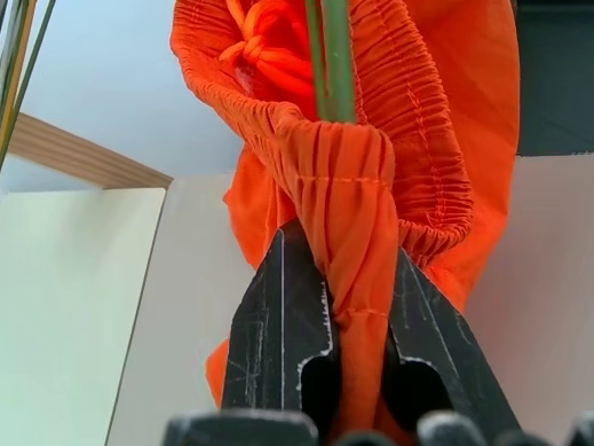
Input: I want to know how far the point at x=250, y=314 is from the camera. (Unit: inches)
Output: around 2.5 in
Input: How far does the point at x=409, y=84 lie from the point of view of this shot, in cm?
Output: around 12.5 cm
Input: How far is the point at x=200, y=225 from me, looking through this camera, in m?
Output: around 0.426 m
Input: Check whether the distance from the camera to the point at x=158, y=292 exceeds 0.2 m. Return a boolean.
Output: true
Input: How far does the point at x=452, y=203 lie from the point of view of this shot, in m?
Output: around 0.125 m
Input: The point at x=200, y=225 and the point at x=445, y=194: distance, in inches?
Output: around 12.9 in
